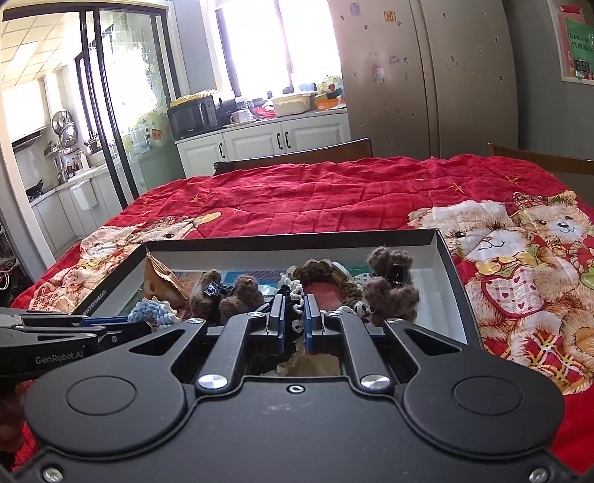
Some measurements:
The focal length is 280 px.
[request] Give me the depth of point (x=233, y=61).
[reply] 1989 millimeters
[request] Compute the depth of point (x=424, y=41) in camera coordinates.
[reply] 944 millimeters
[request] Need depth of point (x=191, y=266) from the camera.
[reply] 287 millimeters
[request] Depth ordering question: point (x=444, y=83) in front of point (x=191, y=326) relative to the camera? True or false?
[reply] false
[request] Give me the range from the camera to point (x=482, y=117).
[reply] 1028 millimeters
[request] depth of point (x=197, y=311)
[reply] 199 millimeters
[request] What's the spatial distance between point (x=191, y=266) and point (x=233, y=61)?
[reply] 2306 millimeters
